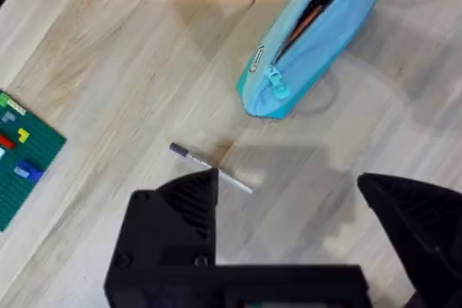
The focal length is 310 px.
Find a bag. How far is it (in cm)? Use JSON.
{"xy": [316, 26], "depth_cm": 32.6}
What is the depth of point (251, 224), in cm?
40.6
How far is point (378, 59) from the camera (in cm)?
40.7
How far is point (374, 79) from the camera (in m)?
0.41
